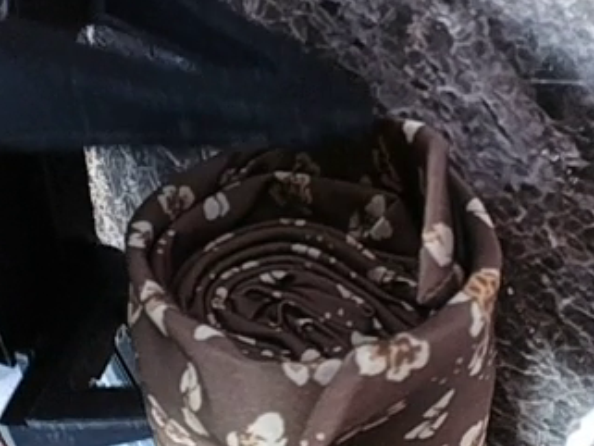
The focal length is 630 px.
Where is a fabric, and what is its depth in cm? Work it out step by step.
Position in the image: (313, 293)
Edge pixels: (137, 353), (493, 353)
Span in the image = 493 - 137 = 356 px
Physical span ≈ 5.3 cm
Depth = focal length * physical span / span in the image = 630 * 5.3 / 356 = 9.4 cm
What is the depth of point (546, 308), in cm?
10.3
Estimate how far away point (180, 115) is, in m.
0.091
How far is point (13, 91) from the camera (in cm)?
8.4
